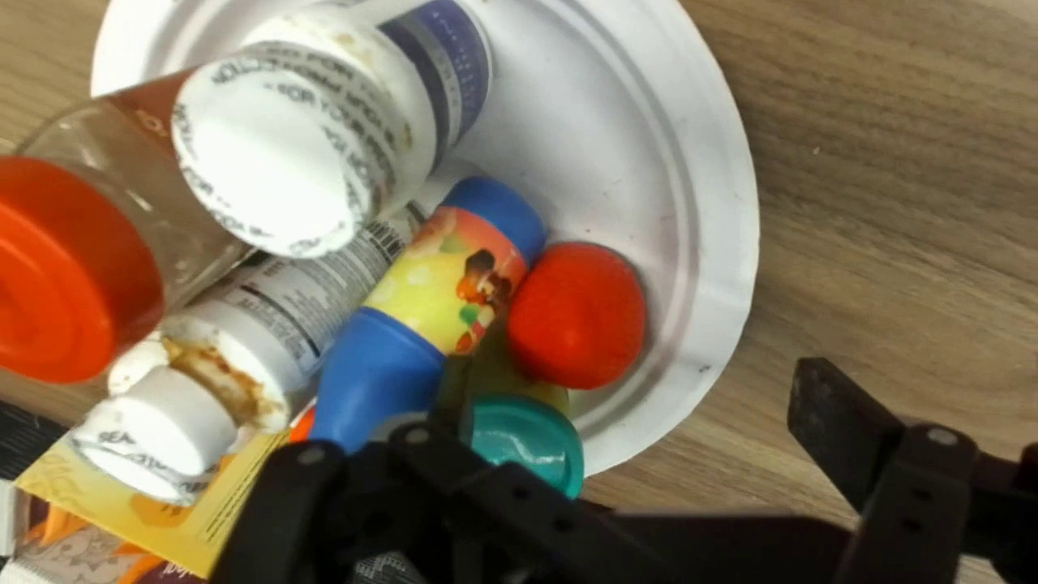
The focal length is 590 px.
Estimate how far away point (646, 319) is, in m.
0.198
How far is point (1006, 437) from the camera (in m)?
0.206
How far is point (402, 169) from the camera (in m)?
0.120
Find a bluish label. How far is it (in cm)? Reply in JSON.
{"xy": [453, 65], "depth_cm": 14.2}
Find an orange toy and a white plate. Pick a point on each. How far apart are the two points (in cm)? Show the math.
Orange toy: at (576, 316), depth ≈ 16.9 cm
White plate: at (722, 211), depth ≈ 16.2 cm
Gap across the image ≈ 4.9 cm
Depth gap = 16.9 - 16.2 = 0.7 cm
Distance = sqrt(gap across the image^2 + depth gap^2) = sqrt(4.9^2 + 0.7^2) = 4.9 cm
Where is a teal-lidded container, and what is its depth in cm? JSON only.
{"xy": [528, 441], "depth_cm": 17.3}
